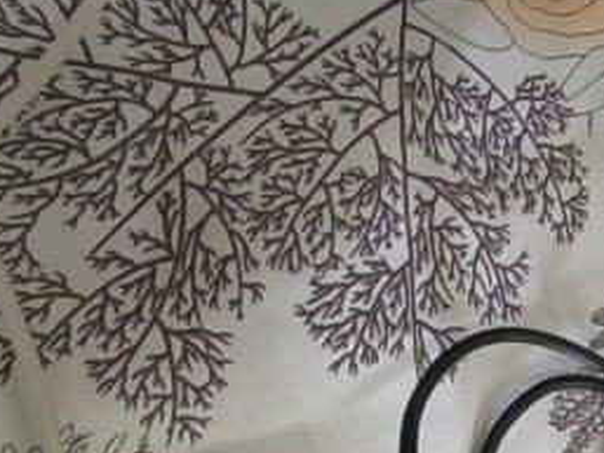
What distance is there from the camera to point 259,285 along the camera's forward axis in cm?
10.5

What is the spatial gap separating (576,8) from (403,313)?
50 millimetres

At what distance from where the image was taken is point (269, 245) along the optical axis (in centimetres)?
10.5

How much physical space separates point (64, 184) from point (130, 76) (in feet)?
0.045

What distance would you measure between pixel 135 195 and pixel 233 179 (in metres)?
0.011

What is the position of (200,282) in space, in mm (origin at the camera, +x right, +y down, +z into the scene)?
(-11, 6, 102)

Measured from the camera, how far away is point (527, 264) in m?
0.119

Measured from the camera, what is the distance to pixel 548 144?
0.399 ft

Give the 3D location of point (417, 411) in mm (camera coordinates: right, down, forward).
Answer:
(14, 22, 110)

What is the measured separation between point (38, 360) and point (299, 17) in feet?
0.157

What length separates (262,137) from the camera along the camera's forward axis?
0.347ft

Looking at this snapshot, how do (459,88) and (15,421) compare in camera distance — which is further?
(459,88)

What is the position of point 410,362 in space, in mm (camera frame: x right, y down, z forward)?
(13, 17, 112)

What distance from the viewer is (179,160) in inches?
4.01

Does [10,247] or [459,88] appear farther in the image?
[459,88]

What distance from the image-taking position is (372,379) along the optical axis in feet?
0.360

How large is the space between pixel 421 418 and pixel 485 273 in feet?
0.066

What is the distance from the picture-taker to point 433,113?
115 mm

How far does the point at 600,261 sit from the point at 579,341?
0.038ft

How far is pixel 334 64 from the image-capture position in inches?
4.32
